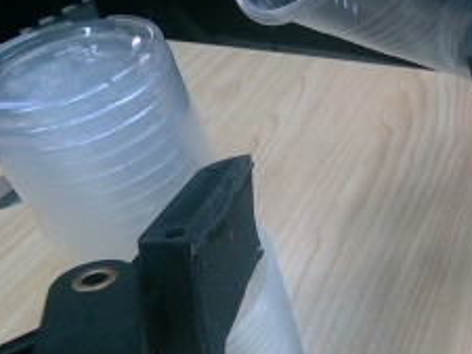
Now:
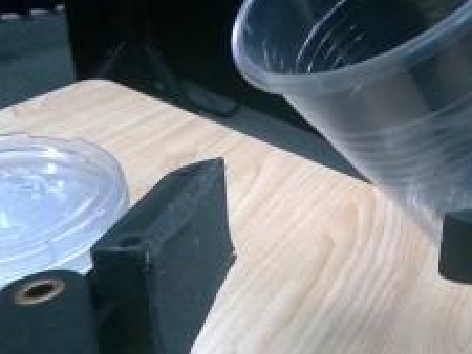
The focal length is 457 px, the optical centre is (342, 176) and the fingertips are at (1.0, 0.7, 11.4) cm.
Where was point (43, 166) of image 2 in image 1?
[89, 41]
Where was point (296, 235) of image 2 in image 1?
[354, 130]
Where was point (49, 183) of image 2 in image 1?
[97, 50]
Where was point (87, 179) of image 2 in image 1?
[128, 40]
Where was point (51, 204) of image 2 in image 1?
[103, 61]
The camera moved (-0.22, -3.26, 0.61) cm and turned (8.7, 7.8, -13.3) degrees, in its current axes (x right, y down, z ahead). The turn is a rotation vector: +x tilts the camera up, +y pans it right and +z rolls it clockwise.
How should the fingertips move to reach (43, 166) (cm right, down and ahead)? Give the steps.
In image 1: (89, 41)
Lens distortion: small
Corrected for the turn = (89, 41) rotated by (-8.7, -7.8, 13.3) degrees = (48, 42)
Disparity in y = 42 − 166 = -124 px
Pixels from centre = 42 − 176 = -134 px
Depth = (focal length × move down − pixels from centre × move ahead) / disparity = (457 × (-3.26) − (-134) × 0.61) / (-124) = (-1489.82 − (-81.74)) / (-124) = -1408.08 / (-124) = 11.4 cm
Right of the camera = (x − centre x) × depth / focal length = (43 − 342) × 11.4 / 457 = -7.5 cm
Down from the camera = (y − centre y) × depth / focal length = (166 − 176) × 11.4 / 457 = -0.2 cm
From the fingertips = (right, down, depth) − fingertips = (-7.5, -0.2, 11.4) − (1.0, 0.7, 11.4) = (-8.5, -0.9, 0.0) cm
If I closed now, would that point be between the fingertips? no
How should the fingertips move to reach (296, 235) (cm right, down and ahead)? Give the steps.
In image 1: (354, 130)
Lens distortion: small
Corrected for the turn = (354, 130) rotated by (-8.7, -7.8, 13.3) degrees = (294, 196)
Disparity in y = 196 − 235 = -39 px
Pixels from centre = 196 − 176 = 20 px
Depth = (focal length × move down − pixels from centre × move ahead) / disparity = (457 × (-3.26) − 20 × 0.61) / (-39) = (-1489.82 − 12.2) / (-39) = -1502.02 / (-39) = 38.5 cm
Right of the camera = (x − centre x) × depth / focal length = (296 − 342) × 38.5 / 457 = -3.9 cm
Down from the camera = (y − centre y) × depth / focal length = (235 − 176) × 38.5 / 457 = 5.0 cm
From the fingertips = (right, down, depth) − fingertips = (-3.9, 5.0, 38.5) − (1.0, 0.7, 11.4) = (-4.9, 4.3, 27.1) cm
If I closed now, would that point be between the fingertips? no
